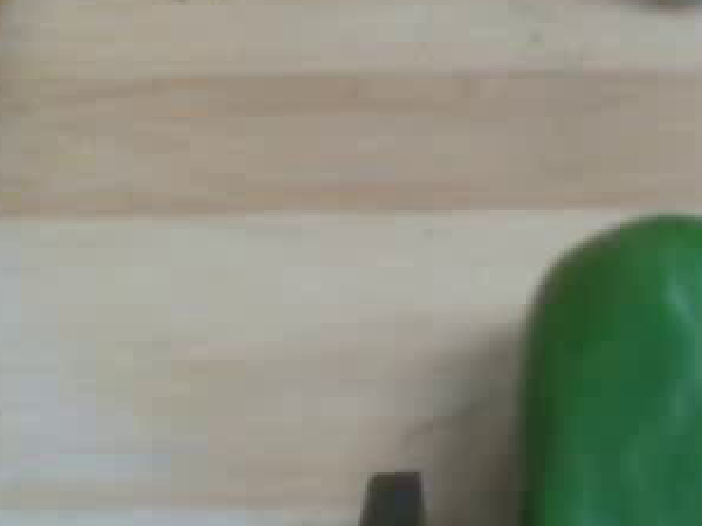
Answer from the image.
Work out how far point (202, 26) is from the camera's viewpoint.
approximately 0.242m
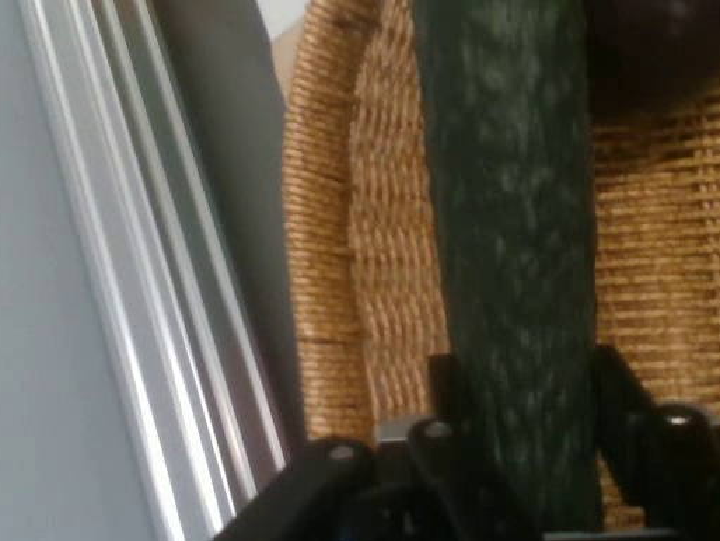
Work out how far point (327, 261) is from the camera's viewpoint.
approximately 0.259m
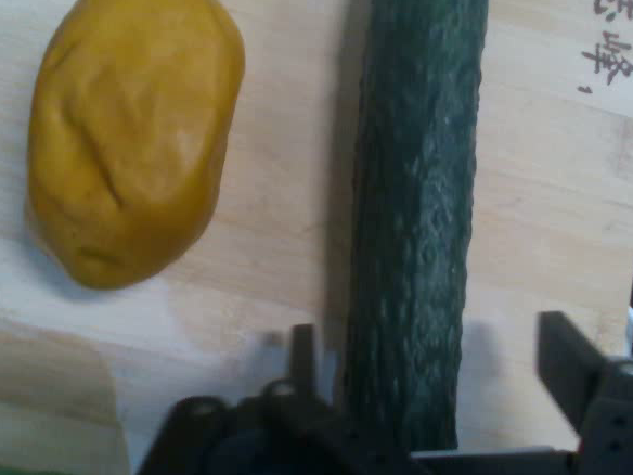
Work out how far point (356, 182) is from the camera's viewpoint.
approximately 0.206m
